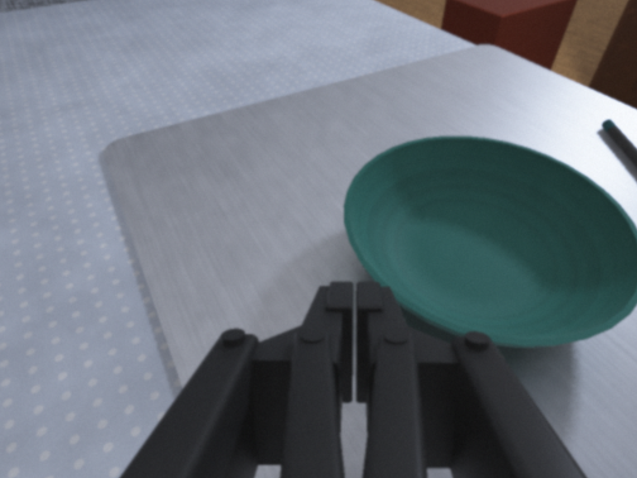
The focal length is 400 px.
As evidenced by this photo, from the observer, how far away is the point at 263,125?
33.2 centimetres

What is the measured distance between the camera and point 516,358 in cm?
18.5

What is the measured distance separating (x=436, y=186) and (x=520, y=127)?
129 mm

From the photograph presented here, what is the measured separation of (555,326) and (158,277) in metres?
0.202

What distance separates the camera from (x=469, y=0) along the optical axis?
1409 mm

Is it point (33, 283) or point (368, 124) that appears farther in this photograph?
point (368, 124)

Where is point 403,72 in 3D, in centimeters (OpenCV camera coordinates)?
(8.7, -16.9, 39.8)

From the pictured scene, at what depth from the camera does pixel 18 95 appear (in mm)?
381

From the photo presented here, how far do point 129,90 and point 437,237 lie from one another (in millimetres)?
320

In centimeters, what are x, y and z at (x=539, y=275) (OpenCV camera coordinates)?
(12.1, 2.0, 21.3)

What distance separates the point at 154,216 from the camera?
0.260 meters

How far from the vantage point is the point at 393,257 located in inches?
8.70

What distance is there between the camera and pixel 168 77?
0.402 meters

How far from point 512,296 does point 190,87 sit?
1.101 ft

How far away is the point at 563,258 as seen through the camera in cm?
21.5
